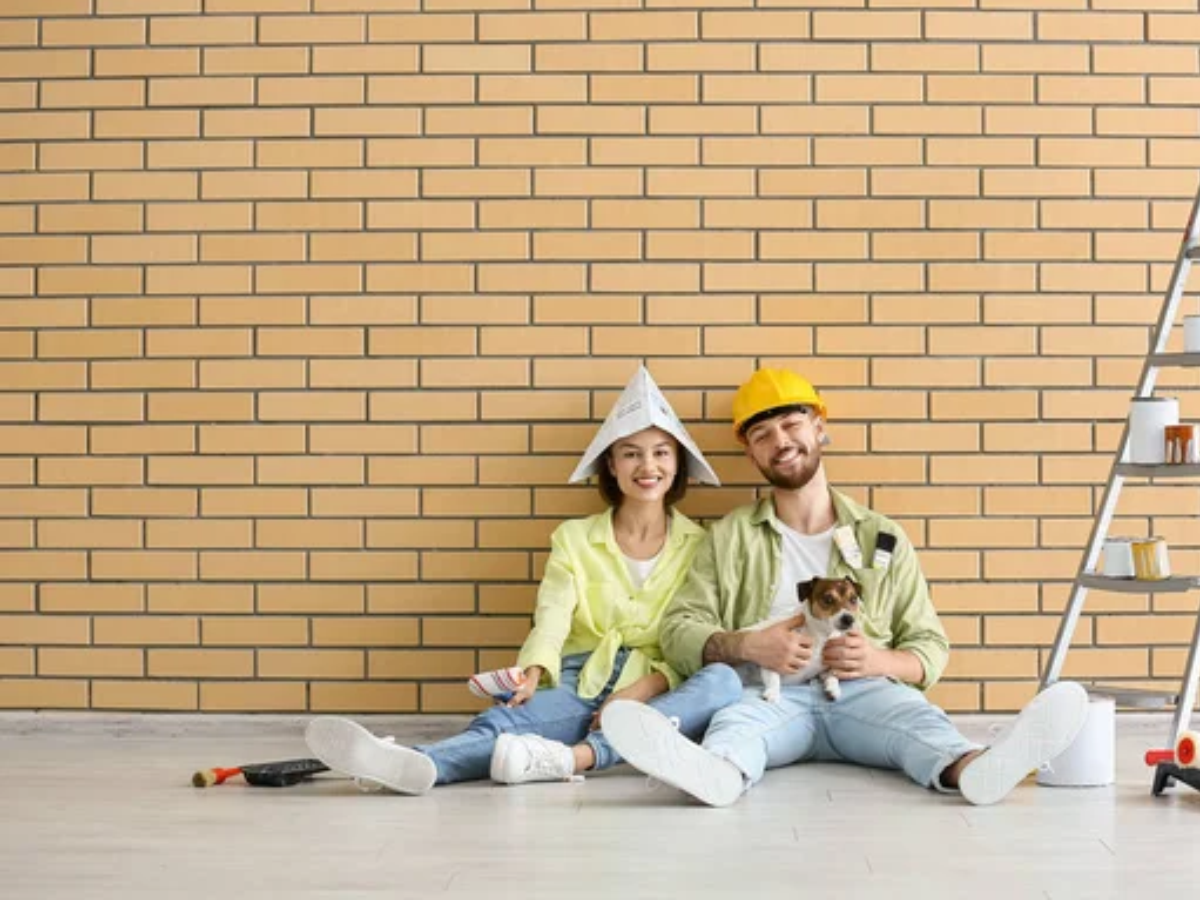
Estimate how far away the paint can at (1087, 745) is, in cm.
347.3
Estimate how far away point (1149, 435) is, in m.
3.875
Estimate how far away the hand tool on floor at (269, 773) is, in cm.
353.2
